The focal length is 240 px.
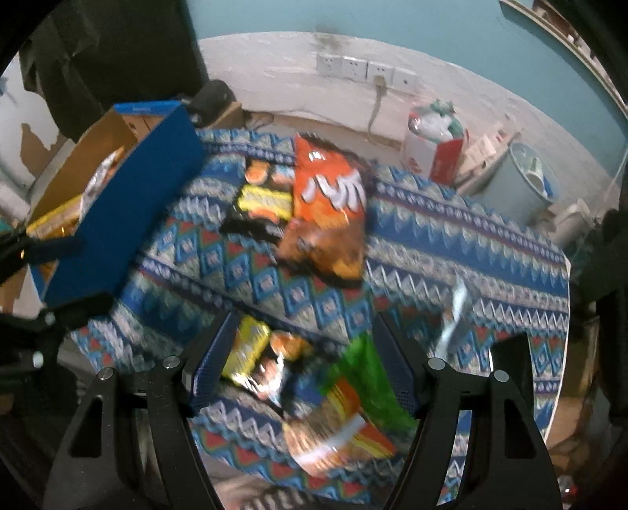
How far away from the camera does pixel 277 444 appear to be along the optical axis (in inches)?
7.08

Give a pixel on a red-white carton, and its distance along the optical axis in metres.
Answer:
(436,157), 0.555 metres

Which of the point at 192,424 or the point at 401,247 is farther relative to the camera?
the point at 401,247

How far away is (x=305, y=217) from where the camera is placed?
23.8 centimetres

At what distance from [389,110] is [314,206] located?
723mm

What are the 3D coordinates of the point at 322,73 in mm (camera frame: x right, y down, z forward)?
(63, -625, 673)

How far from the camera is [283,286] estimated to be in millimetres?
267

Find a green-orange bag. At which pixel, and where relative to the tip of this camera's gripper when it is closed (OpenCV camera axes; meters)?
(353,400), offset (0.037, 0.077, 0.030)

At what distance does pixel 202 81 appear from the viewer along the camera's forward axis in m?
0.79

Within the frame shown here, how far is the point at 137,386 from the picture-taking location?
6.0cm

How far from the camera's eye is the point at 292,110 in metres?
0.87

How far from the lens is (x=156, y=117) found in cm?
28.4

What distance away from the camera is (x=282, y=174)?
0.917 ft

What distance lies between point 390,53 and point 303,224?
2.291ft

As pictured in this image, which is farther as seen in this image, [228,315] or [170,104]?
[170,104]

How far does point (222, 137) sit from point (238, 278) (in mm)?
239

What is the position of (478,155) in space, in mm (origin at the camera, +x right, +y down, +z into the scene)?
(571, -320, 594)

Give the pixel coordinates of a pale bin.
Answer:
(518, 184)

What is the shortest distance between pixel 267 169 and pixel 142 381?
26.2cm

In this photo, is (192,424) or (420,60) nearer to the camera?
(192,424)
